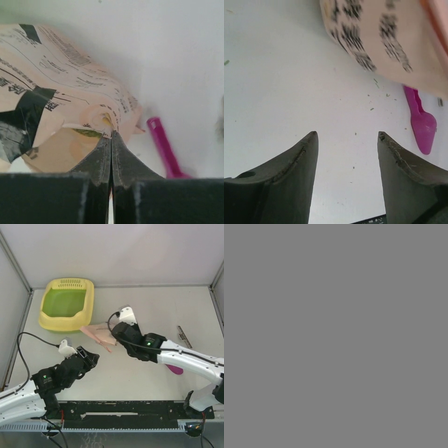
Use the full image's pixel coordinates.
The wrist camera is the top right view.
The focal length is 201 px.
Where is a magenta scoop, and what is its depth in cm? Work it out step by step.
Location: (422, 123)
Edge pixels: (410, 121), (432, 115)
Size in the image = √((432 - 410)² + (121 - 115)²) = 23 px
Real size ≈ 5.4 cm
Depth = focal length × real size / size in the image = 201 × 5.4 / 23 = 47.2 cm
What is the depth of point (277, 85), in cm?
27.1
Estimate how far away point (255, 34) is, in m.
0.26
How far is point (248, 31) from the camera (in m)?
0.25
